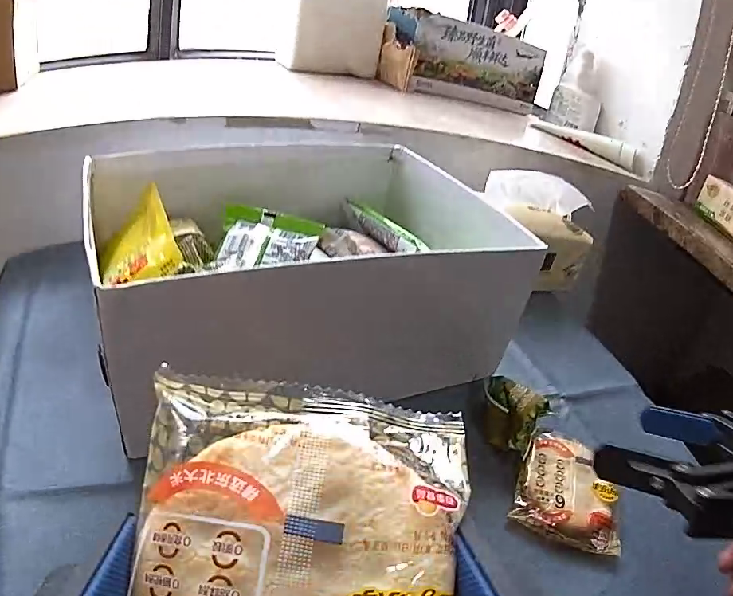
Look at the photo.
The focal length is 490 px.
Along the viewing direction, how far away is the spot at pixel (x=9, y=229)?
1: 39.5 centimetres 2: 19.3 centimetres
1: 39.5 centimetres
what depth is the spot at pixel (x=658, y=365) at
1: 56.5 centimetres 2: 113.5 centimetres
2: 113.5 centimetres
Out of the spot at pixel (x=338, y=563) and the spot at pixel (x=201, y=414), which is closer in?
1: the spot at pixel (x=201, y=414) 2: the spot at pixel (x=338, y=563)
2: the spot at pixel (x=338, y=563)
How far away from the viewer does the spot at pixel (x=512, y=76) sit?
1: 87.2 centimetres 2: 42.4 centimetres
1: 87.2 centimetres
Determine the distance from the spot at pixel (x=658, y=365) to the spot at pixel (x=338, y=563).
1: 131.3 centimetres 2: 256.8 centimetres 3: 982.4 centimetres 4: 502.3 centimetres
1: 131.3 centimetres
Does the gap between the lens and the spot at pixel (x=600, y=562) exceed 40 centimetres?
1: No 2: Yes
1: No
Estimate the distance that separates the spot at pixel (x=483, y=263) and the spot at pixel (x=9, y=229).
1: 43.7 centimetres 2: 23.3 centimetres 3: 12.4 centimetres
1: 43.7 centimetres
Tell me the distance from the viewpoint to the spot at pixel (x=483, y=263).
1: 65.7 centimetres 2: 30.0 centimetres
2: 30.0 centimetres
